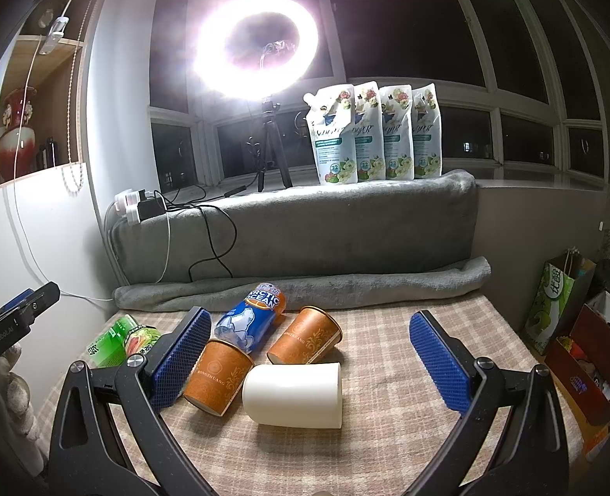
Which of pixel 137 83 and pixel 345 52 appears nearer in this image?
pixel 137 83

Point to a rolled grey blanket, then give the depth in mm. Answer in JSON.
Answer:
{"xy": [307, 284], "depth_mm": 406}

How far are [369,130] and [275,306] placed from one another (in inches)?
15.24

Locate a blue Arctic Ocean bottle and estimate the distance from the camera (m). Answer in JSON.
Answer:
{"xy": [251, 321], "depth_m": 0.319}

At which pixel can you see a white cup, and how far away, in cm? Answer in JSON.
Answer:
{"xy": [293, 393], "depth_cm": 18.8}

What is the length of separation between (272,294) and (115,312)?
1.594 ft

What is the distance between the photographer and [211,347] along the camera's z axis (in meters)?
0.256

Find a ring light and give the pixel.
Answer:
[256, 47]

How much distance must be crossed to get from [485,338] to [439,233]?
8.06 inches

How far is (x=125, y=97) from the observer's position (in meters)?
0.483

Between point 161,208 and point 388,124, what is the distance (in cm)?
52.2

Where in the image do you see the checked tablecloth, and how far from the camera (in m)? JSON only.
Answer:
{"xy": [385, 436], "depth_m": 0.176}

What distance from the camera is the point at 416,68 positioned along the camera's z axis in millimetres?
837

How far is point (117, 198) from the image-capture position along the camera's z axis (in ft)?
1.330

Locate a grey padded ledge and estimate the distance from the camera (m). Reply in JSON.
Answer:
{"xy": [291, 226], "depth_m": 0.405}

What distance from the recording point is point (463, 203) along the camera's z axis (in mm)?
356

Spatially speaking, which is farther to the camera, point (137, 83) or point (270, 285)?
point (137, 83)

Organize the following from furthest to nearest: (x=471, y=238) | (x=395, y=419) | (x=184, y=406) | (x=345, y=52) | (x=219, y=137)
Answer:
1. (x=219, y=137)
2. (x=345, y=52)
3. (x=471, y=238)
4. (x=184, y=406)
5. (x=395, y=419)

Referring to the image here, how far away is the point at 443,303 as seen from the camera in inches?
13.95

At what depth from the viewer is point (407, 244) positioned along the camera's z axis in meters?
0.397

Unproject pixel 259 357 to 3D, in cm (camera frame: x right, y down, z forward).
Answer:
(-6.6, 15.8, 31.8)

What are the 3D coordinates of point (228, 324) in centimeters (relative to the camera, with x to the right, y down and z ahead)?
(-10.3, 10.4, 30.3)

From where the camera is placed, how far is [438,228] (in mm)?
380
